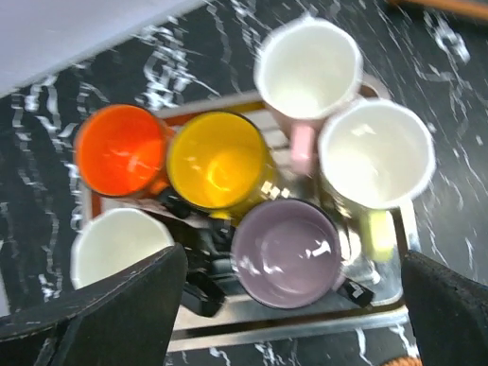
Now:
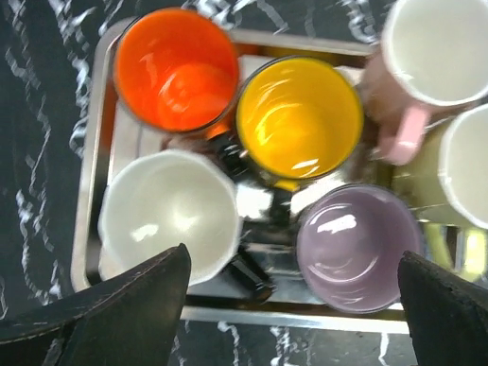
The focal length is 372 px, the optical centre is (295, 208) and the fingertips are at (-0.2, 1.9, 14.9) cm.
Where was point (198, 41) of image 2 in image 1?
[138, 124]
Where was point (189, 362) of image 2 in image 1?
out of view
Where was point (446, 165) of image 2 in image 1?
[325, 164]
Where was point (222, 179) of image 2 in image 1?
[157, 221]
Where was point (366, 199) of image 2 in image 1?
[282, 211]
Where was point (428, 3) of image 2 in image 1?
[288, 48]
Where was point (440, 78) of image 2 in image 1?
[314, 98]
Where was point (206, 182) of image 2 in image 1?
[145, 226]
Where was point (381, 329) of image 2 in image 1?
[356, 327]
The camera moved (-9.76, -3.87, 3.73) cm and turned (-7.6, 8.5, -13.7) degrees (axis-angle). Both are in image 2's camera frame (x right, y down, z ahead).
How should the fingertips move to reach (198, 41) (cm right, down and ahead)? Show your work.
Same point in image 1: (138, 124)
Lens distortion: small
With the camera's turn undone = (138, 124) rotated by (7.6, -8.5, 13.7) degrees = (93, 15)
Parallax in x = 93 - 198 = -105 px
Pixels from centre = 93 - 295 = -202 px
Depth = (focal length * move right - pixels from centre * move ahead) / parallax = (372 * (-9.76) - (-202) * 3.73) / (-105) = (-3630.72 - (-753.46)) / (-105) = -2877.26 / (-105) = 27.4 cm
Right of the camera ~ -7.3 cm
Down from the camera ~ -12.4 cm
From the fingertips = (right, down, depth) - fingertips = (-7.3, -12.4, 27.4) - (-0.2, 1.9, 14.9) = (-7.1, -14.3, 12.5) cm
Is that point where the fingertips would close? no
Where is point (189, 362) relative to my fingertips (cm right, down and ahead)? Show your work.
Same point in image 1: out of view, so can't triangulate
Depth ~ 32.7 cm
Right of the camera ~ -9.4 cm
Down from the camera ~ 13.7 cm
From the fingertips = (right, down, depth) - fingertips = (-9.4, 13.7, 32.7) - (-0.2, 1.9, 14.9) = (-9.2, 11.8, 17.8) cm
Is that point where the fingertips would close? no
